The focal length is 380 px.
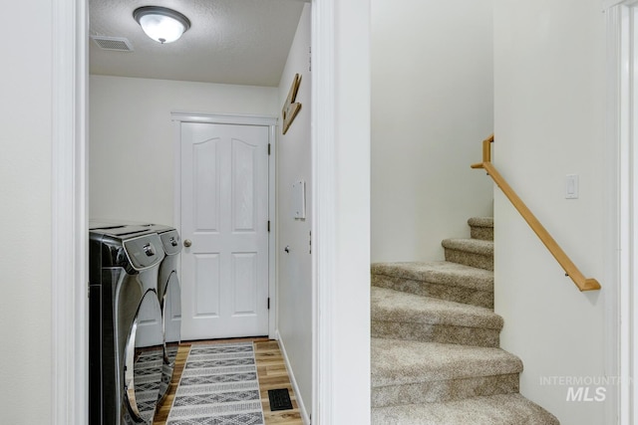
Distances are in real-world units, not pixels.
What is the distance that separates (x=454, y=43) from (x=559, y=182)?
6.44 feet

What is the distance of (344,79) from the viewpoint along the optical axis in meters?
1.36

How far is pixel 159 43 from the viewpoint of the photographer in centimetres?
268

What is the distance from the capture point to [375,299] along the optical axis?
245 centimetres

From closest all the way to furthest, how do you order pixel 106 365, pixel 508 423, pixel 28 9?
pixel 28 9, pixel 106 365, pixel 508 423

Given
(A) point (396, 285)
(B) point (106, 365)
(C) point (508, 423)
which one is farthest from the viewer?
(A) point (396, 285)

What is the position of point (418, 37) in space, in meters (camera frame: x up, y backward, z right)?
(1.46, -3.17, 0.83)

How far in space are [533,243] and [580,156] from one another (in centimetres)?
49

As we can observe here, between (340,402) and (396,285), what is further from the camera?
(396,285)

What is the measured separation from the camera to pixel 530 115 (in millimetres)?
1941

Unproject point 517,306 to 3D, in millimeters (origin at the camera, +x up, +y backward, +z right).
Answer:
(-498, -2020, 1057)

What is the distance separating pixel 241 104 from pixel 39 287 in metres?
2.80

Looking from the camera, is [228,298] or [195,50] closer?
[195,50]

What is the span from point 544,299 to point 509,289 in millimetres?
246

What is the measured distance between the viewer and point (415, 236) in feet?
10.3

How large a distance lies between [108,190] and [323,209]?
2.76m

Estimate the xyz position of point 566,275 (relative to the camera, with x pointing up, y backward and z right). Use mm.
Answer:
(-269, -1626, 1060)

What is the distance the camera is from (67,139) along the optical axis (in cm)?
116

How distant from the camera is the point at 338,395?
1.37m

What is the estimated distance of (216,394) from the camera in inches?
98.1

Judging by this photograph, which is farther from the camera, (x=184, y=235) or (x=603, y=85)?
(x=184, y=235)

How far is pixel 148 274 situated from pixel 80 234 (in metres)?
0.57

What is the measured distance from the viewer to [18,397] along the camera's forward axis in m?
1.16
